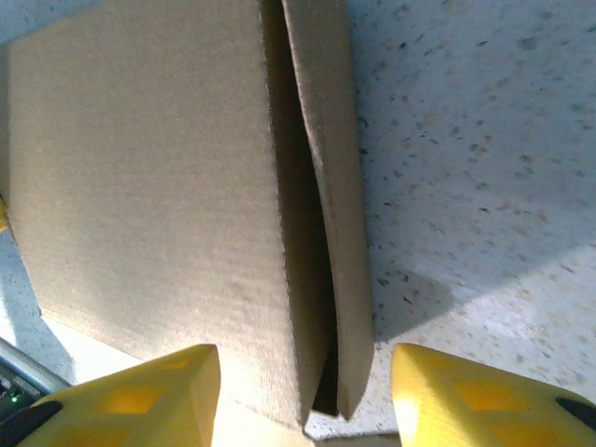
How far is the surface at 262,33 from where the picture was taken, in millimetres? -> I'd say 96 mm.
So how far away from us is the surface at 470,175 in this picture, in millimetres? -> I'd estimate 121 mm.
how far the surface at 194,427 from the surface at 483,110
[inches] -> They're about 4.6 in apart.
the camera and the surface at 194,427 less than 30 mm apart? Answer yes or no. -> No.
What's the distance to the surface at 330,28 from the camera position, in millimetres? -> The depth is 107 mm.
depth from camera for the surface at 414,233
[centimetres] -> That's 13.8 cm.
